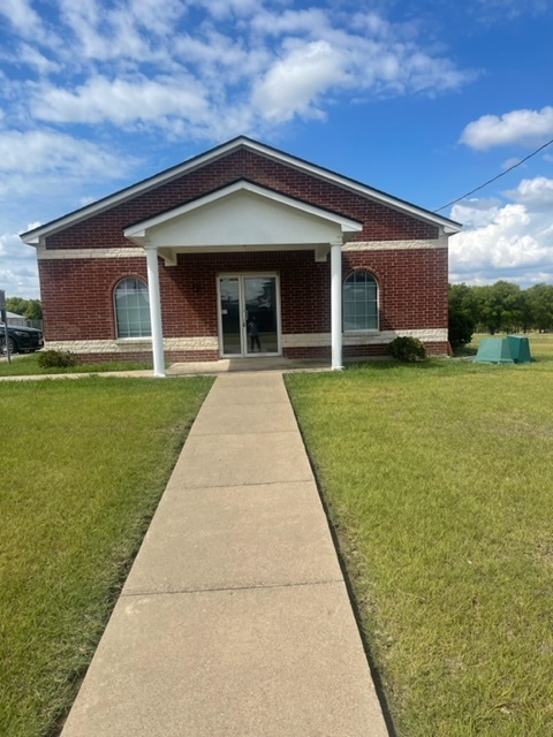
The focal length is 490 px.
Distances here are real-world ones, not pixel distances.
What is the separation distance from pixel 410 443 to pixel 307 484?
1646mm

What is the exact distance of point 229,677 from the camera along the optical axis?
85.1 inches

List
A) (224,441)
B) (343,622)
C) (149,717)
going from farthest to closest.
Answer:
(224,441), (343,622), (149,717)

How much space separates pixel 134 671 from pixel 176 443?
143 inches

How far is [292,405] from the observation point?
7.66 m

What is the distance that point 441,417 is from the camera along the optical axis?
6.73 m

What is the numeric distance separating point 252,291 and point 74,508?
10615mm

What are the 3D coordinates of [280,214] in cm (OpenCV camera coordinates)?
(9, -343, 1083)

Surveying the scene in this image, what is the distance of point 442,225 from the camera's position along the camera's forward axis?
44.7 ft

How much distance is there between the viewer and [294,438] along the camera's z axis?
19.1ft

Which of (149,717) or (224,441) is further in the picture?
(224,441)

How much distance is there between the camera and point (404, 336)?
1356cm

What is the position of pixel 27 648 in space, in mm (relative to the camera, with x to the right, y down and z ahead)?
(-1209, 1360, 2357)

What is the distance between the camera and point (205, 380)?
10359 millimetres

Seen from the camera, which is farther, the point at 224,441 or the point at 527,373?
the point at 527,373

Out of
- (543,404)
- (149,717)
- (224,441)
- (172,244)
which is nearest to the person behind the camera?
(149,717)

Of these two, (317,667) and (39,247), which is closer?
(317,667)

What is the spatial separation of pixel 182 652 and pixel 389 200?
1324 centimetres

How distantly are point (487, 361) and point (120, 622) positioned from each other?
40.4ft

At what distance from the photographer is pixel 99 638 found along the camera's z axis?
248cm

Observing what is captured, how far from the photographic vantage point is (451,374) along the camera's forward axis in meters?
10.8

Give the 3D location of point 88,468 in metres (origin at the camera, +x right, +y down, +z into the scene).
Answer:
(-1.90, 1.00, 4.90)

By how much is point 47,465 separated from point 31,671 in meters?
3.09
